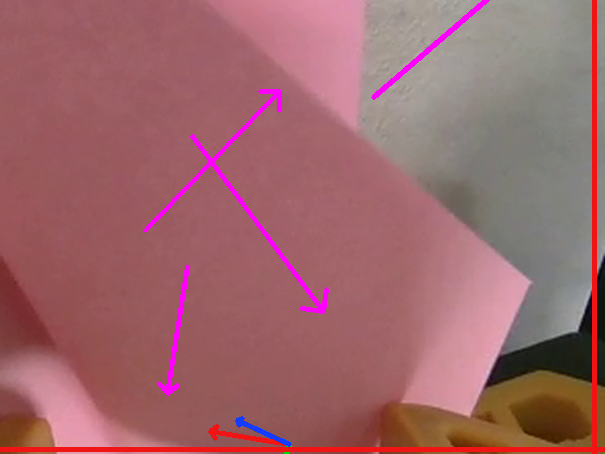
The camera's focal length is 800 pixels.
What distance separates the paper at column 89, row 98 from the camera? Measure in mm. Its depth is about 75mm.
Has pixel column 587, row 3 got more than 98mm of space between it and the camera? yes
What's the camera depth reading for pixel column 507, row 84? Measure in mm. I'd say 150mm.
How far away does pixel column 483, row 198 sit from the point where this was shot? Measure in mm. It's roughly 158mm from the lens.
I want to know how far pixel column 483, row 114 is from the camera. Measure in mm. Roughly 147mm.
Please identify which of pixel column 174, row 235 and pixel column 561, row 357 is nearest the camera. Pixel column 174, row 235 is closer.
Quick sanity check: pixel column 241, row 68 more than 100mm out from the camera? no
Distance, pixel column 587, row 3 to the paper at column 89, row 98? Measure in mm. About 124mm, straight-line.
